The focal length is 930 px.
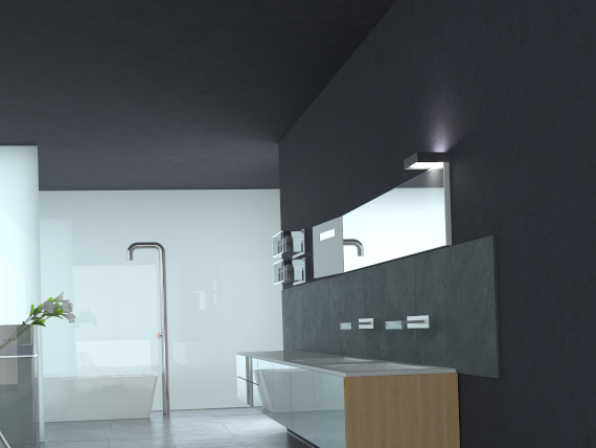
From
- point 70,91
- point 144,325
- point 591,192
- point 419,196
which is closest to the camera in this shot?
point 591,192

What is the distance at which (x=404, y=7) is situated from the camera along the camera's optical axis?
22.9ft

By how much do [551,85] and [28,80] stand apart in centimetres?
572

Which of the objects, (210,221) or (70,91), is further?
(210,221)

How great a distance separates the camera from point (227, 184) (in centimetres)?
1569

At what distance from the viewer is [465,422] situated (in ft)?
18.7

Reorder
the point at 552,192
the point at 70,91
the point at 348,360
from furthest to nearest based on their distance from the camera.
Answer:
the point at 70,91, the point at 348,360, the point at 552,192

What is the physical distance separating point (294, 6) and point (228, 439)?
237 inches

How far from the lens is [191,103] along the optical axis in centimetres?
1000

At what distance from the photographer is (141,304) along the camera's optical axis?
15.6 metres

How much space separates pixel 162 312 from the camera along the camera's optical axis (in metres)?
14.9

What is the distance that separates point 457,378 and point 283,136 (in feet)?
21.5

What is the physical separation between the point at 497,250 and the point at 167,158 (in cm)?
847

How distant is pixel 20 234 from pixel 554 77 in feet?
28.1

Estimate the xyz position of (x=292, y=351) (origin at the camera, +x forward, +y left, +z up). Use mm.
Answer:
(10874, 67, -1499)

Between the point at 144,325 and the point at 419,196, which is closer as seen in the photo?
the point at 419,196

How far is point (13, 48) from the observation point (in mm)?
7886

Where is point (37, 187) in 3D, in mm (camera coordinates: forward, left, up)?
(11765, 3325, 460)

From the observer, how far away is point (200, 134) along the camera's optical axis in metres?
11.6

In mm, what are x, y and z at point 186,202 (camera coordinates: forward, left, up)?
(15943, 1914, 364)

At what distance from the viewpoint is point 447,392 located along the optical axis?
5792 millimetres

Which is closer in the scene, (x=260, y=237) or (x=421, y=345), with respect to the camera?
(x=421, y=345)

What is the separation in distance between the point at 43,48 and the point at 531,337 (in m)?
5.03
